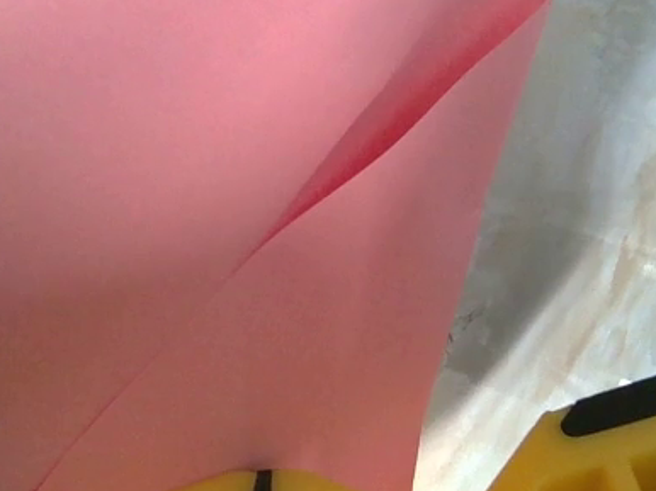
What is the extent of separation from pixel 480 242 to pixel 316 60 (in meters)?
0.054

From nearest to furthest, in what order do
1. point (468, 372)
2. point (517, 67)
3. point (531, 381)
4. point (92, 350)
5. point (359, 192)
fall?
point (92, 350) → point (359, 192) → point (517, 67) → point (468, 372) → point (531, 381)

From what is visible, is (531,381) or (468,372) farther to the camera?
(531,381)

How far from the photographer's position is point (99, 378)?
0.067m

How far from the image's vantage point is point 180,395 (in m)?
0.076

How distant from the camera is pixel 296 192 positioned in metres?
0.082

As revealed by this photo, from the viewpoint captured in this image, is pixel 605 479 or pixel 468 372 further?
pixel 468 372

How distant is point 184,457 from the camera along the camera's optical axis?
80mm

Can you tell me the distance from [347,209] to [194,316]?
2.6 cm

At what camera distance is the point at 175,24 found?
0.205 feet

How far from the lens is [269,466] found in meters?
0.092

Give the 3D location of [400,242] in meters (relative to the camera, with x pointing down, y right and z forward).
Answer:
(0.000, 0.010, 0.099)

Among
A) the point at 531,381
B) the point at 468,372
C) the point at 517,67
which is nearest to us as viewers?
the point at 517,67

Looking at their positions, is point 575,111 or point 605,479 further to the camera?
point 575,111

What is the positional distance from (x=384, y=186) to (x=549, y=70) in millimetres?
45

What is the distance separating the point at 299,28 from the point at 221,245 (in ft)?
0.084

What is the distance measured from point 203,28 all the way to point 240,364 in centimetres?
4.0

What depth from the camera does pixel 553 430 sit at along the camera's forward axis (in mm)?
100

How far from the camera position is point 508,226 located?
0.412ft

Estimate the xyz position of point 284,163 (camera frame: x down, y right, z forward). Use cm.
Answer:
(-1.0, -0.5, 7.9)

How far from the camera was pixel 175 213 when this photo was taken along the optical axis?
0.225 ft

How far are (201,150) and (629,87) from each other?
112mm

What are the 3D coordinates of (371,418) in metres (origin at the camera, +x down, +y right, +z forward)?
(0.028, 0.007, 0.109)
